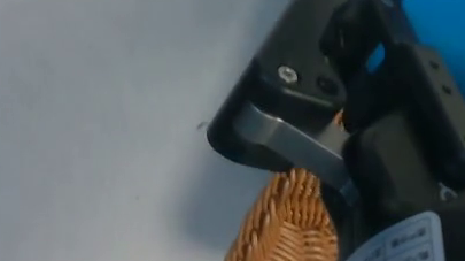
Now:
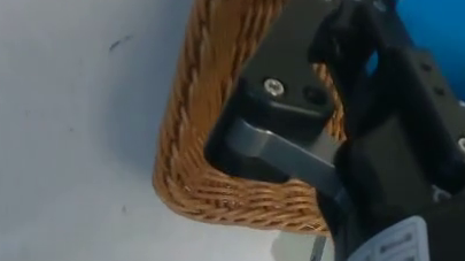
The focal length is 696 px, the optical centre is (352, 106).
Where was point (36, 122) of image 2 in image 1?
[106, 185]
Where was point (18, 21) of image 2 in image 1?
[118, 90]
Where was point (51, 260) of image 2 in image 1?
out of view
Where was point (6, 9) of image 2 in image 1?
[109, 78]
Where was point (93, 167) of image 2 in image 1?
[148, 233]
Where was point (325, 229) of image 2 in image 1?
out of view
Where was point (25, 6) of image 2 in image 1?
[128, 77]
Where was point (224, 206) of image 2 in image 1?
out of view
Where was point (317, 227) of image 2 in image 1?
out of view
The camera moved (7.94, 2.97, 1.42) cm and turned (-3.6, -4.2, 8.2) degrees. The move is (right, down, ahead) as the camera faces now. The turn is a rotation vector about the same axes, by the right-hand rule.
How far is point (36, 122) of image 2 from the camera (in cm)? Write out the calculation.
Same point in image 1: (106, 185)
Lens distortion: small
Corrected for the turn = (106, 185) rotated by (3.6, 4.2, -8.2) degrees = (173, 169)
Parallax in x = 173 - 36 = 137 px
Pixels from centre = 173 - 352 = -179 px
Depth = (focal length * move right - pixels from centre * move ahead) / parallax = (696 * 7.94 - (-179) * 1.42) / 137 = (5526.24 - (-254.18)) / 137 = 5780.42 / 137 = 42.2 cm
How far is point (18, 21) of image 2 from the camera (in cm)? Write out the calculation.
Same point in image 1: (118, 90)
Lens distortion: too large to triangulate
Depth ≈ 38.7 cm
